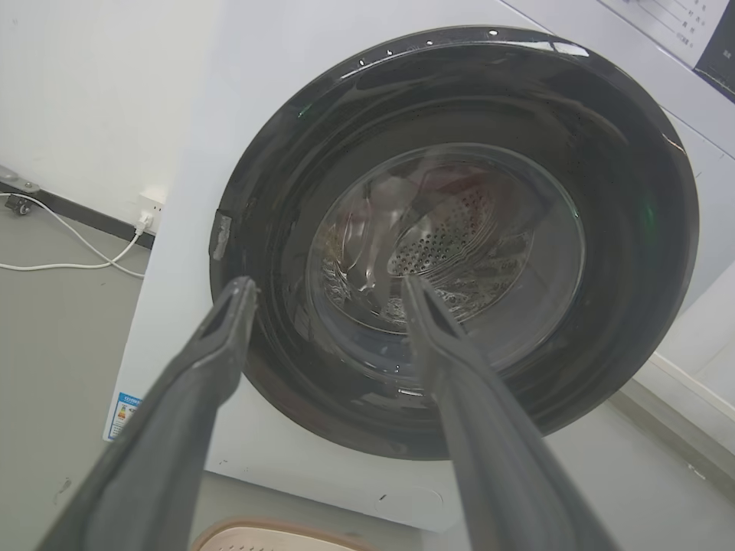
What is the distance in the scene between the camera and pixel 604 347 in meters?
0.446

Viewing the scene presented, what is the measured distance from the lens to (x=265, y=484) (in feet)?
1.994

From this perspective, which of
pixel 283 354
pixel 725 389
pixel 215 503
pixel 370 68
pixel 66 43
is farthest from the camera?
pixel 725 389

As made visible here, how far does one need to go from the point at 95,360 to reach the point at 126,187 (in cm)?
50.4

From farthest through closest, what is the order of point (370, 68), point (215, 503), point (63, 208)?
point (63, 208), point (215, 503), point (370, 68)

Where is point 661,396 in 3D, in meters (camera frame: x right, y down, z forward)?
(1.070, 0.440, 1.423)

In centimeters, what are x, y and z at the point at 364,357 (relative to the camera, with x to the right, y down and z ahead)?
(-0.5, 10.6, 49.1)

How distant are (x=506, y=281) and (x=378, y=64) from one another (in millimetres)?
305

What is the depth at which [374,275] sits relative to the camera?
481 millimetres

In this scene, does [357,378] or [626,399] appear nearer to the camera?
[357,378]

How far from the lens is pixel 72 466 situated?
0.517 meters

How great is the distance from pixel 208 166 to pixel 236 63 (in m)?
0.098

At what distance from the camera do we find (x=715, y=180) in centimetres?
45.0

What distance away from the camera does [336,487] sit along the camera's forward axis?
615 mm

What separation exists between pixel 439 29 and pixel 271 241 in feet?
0.779

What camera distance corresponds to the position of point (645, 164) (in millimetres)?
349

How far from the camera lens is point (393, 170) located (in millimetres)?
382

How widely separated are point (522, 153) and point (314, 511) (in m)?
0.638

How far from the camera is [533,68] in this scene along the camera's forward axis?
31.2cm

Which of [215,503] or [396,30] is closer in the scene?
[396,30]

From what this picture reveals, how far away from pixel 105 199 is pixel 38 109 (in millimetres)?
262

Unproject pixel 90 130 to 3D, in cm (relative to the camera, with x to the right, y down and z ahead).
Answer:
(-70.0, -36.8, 87.3)

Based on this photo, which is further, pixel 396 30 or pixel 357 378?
pixel 357 378
